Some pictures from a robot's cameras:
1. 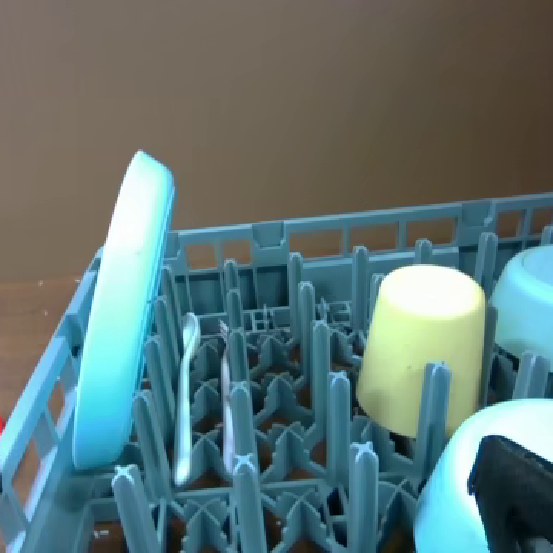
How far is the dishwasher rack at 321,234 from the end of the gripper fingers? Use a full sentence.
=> The straight-line distance between the gripper tips and the dishwasher rack at 321,234 is 15 inches.
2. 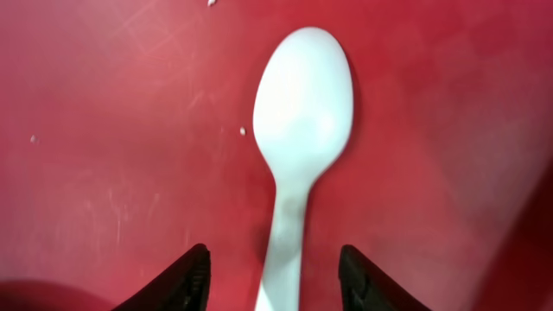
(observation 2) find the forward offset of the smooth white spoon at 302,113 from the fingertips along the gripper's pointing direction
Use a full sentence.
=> The along-axis distance from the fingertips to the smooth white spoon at 302,113 works out to 1 inch.
